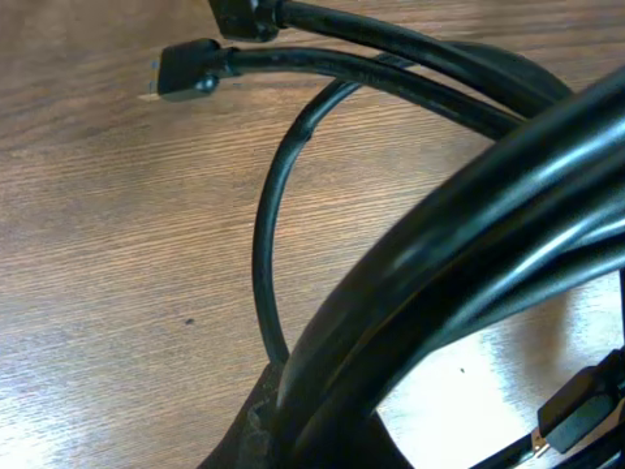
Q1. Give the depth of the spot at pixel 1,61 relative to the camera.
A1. 8.6 in

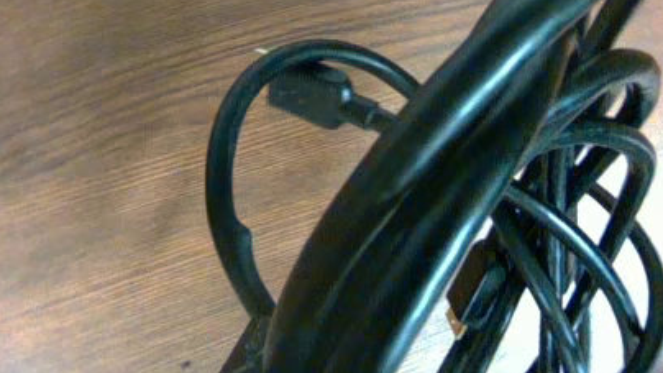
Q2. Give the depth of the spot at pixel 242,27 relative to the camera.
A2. 10.7 in

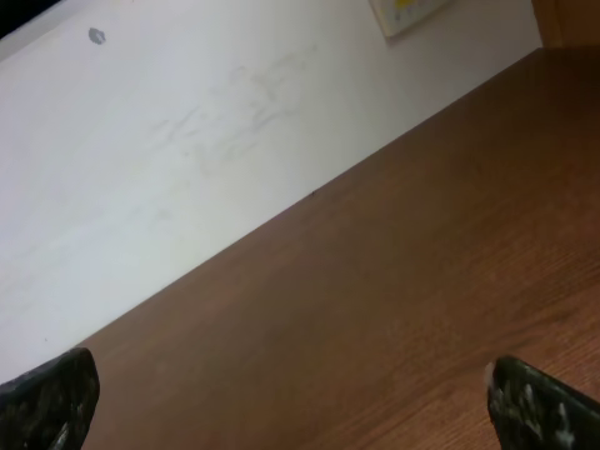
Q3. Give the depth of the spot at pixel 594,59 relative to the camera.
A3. 21.4 in

